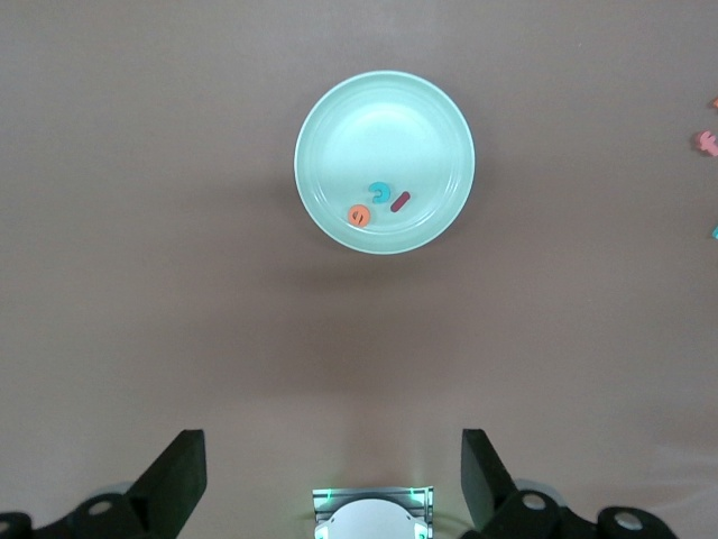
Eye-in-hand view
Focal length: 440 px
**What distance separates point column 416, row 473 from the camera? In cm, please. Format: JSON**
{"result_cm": 68.0}

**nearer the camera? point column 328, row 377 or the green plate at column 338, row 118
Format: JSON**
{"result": "green plate at column 338, row 118"}

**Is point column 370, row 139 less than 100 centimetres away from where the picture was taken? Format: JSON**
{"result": true}

